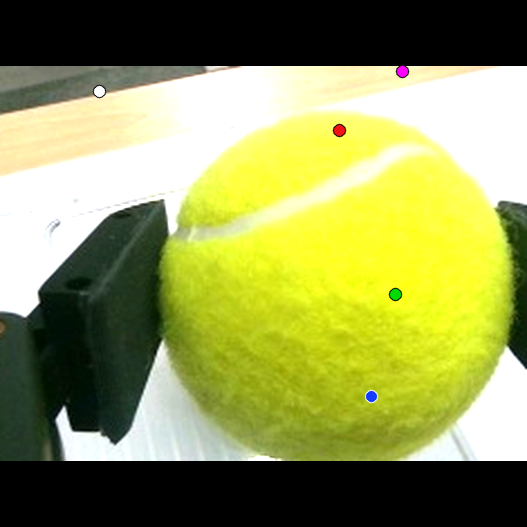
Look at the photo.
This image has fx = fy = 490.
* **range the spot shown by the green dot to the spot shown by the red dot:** 2.6 centimeters
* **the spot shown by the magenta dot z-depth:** 44.0 centimeters
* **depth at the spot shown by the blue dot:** 6.3 centimeters
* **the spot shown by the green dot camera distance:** 6.0 centimeters
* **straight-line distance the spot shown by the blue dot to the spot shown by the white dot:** 165.8 centimeters
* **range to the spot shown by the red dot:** 7.0 centimeters
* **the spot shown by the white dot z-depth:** 154.3 centimeters
